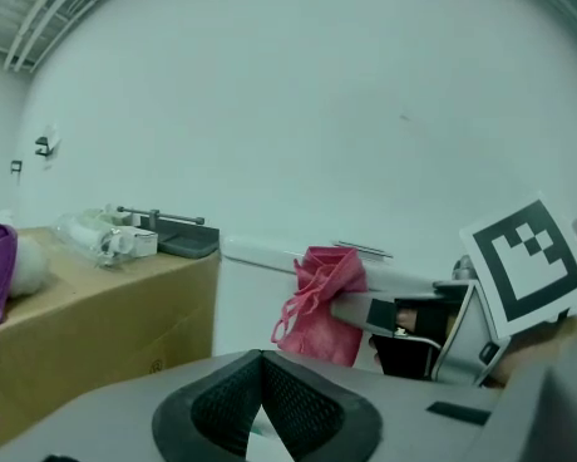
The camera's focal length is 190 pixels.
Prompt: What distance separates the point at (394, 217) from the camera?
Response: 40.9 centimeters or so.

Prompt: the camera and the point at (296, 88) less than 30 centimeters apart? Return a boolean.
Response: false

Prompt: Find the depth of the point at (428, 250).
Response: About 39.9 centimeters.

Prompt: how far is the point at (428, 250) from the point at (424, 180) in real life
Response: About 15.8 centimeters apart.

